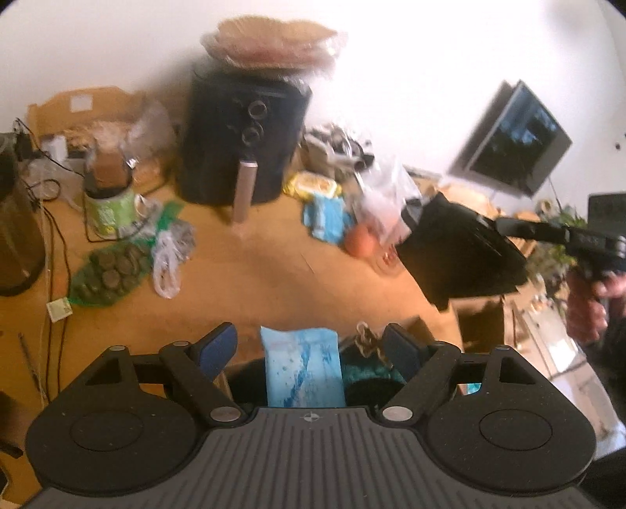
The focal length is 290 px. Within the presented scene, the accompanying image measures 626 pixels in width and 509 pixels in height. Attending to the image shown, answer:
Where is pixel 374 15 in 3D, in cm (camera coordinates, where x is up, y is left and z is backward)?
(71.9, -18.7, -61.9)

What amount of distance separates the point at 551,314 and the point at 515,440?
2.111 m

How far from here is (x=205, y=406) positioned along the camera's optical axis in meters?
0.059

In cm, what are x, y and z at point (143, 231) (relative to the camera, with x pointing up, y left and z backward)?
(4.9, 28.9, -44.4)

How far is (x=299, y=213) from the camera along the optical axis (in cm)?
64.7

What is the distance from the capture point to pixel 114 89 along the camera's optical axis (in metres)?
0.552

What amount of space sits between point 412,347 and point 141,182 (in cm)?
62.0

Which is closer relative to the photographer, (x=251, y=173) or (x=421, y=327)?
(x=421, y=327)

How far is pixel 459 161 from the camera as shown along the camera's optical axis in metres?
1.200

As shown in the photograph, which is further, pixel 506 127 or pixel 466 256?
pixel 506 127

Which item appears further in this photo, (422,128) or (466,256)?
(422,128)

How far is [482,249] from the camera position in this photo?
0.744 feet

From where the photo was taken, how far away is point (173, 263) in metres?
0.442

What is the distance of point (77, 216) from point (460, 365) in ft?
2.077

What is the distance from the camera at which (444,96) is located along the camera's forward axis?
907 mm

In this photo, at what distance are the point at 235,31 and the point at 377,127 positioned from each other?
2.385 ft

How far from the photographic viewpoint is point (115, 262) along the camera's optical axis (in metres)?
0.369

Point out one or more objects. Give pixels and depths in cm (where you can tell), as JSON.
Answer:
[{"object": "apple", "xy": [362, 241], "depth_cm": 59.0}, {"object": "black pouch", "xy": [458, 255], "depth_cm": 24.3}, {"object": "wooden table", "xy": [266, 274], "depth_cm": 51.0}, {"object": "blue wipes pack", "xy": [303, 364], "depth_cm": 23.3}, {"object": "dark box", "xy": [243, 378]}]
